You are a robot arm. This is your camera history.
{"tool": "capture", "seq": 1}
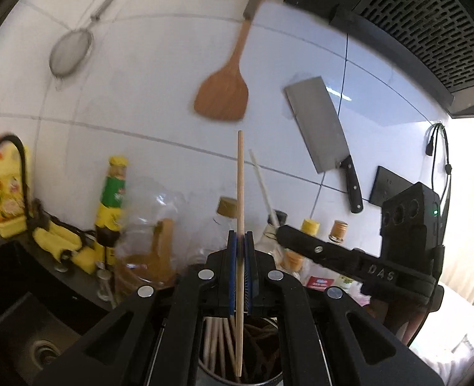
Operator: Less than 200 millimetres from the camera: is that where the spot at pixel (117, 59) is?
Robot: No.
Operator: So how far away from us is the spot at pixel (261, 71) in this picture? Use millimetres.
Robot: The spot at pixel (261, 71) has a depth from the camera of 319 millimetres.
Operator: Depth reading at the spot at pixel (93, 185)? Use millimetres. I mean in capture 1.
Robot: The spot at pixel (93, 185) has a depth from the camera of 356 millimetres.
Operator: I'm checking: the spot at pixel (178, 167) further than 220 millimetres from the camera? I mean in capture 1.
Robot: Yes.
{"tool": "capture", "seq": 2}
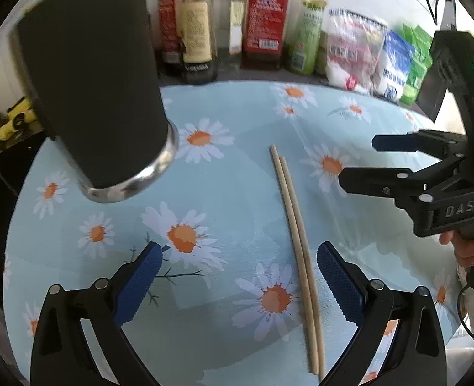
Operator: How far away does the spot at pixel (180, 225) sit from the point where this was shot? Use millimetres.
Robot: The distance between the lens and the spot at pixel (180, 225) is 135 millimetres.
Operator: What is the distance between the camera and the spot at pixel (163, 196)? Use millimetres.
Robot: The spot at pixel (163, 196) is at a depth of 147 millimetres.
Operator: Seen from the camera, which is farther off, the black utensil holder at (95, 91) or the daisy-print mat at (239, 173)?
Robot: Measured from the camera, the farther of the black utensil holder at (95, 91) and the daisy-print mat at (239, 173) is the daisy-print mat.
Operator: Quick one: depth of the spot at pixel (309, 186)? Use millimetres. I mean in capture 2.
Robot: The estimated depth of the spot at pixel (309, 186) from the camera is 158 millimetres.
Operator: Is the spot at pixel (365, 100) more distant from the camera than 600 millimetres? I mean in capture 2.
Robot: No.
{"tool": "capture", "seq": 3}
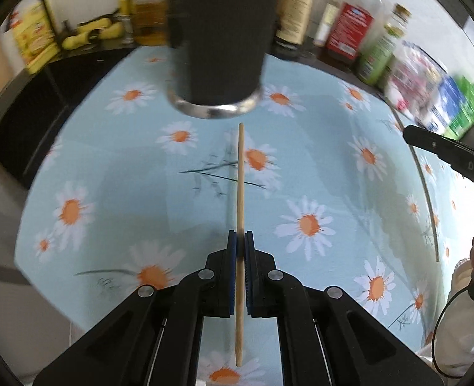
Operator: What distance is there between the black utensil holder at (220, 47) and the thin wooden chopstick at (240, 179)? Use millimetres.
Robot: Taking depth into account, the black utensil holder at (220, 47) and the thin wooden chopstick at (240, 179) are 111 millimetres apart.
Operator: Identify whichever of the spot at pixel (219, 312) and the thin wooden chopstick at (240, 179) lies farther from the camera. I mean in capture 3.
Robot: Ranking the spot at pixel (219, 312) and the thin wooden chopstick at (240, 179) by depth, the farther comes out as the thin wooden chopstick at (240, 179).
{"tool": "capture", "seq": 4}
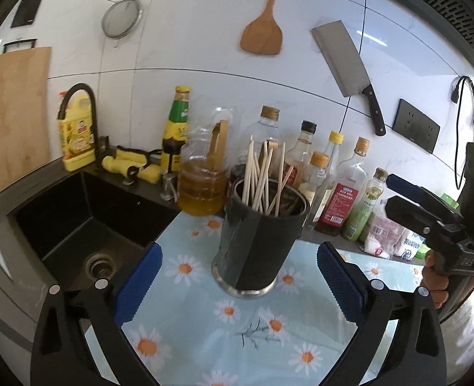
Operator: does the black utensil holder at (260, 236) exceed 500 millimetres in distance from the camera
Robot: No.
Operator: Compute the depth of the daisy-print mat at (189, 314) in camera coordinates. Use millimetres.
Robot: From the lens, the daisy-print mat at (189, 314) is about 233 millimetres away.
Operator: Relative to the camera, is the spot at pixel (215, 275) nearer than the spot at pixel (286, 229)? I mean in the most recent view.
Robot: No.
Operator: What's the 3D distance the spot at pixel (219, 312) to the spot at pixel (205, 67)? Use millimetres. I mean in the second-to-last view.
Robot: The estimated distance from the spot at pixel (205, 67) to the spot at pixel (219, 312) is 172 millimetres.
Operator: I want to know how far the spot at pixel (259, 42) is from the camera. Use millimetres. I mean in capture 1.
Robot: The distance from the camera to the spot at pixel (259, 42) is 305 millimetres.
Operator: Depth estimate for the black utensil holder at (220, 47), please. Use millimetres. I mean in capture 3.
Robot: The distance from the camera to the black utensil holder at (220, 47) is 123 millimetres.
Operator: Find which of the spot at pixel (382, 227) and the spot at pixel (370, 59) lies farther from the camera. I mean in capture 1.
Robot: Between the spot at pixel (370, 59) and the spot at pixel (382, 227), the one that lies farther from the camera is the spot at pixel (370, 59).
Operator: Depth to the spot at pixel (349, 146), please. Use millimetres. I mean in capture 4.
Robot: The distance from the camera to the spot at pixel (349, 146) is 405 millimetres.
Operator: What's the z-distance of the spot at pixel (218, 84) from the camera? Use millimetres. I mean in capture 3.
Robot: The picture puts the spot at pixel (218, 84) at a depth of 158 millimetres.
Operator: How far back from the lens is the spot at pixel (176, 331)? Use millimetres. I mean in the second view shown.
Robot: In camera coordinates, the spot at pixel (176, 331) has a depth of 95 millimetres.
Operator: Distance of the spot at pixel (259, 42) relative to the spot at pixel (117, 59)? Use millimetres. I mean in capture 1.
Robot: The spot at pixel (117, 59) and the spot at pixel (259, 42) are 325 millimetres apart.
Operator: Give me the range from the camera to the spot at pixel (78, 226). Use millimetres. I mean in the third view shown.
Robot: The scene depth at the spot at pixel (78, 226) is 129 millimetres.
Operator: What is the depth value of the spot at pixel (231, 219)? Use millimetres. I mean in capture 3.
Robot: The spot at pixel (231, 219) sits 151 millimetres from the camera.
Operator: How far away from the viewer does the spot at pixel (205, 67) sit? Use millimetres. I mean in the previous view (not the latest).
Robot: The spot at pixel (205, 67) is at a depth of 140 millimetres.
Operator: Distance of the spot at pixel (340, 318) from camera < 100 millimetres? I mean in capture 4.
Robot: No.
